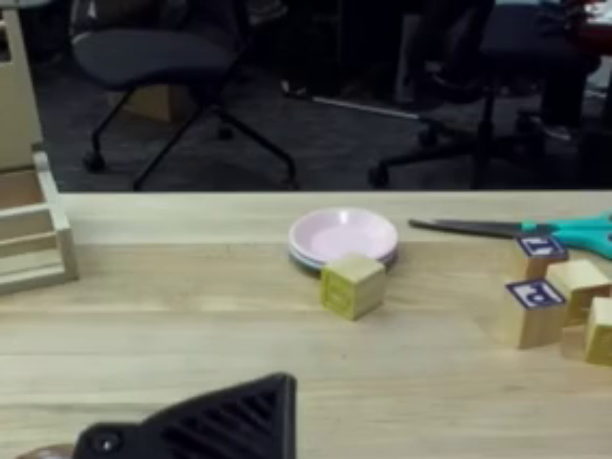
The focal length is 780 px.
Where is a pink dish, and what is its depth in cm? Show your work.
Pixel: (332, 233)
Opposite edges: (289, 238), (394, 230)
Apparent span = √((394 − 289)² + (238 − 230)²) = 105 px
Physical span ≈ 7.9 cm
Depth = focal length × physical span / apparent span = 780 × 7.9 / 105 = 58.7 cm
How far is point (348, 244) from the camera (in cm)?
58.4
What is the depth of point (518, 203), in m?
0.657
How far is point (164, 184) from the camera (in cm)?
276.0
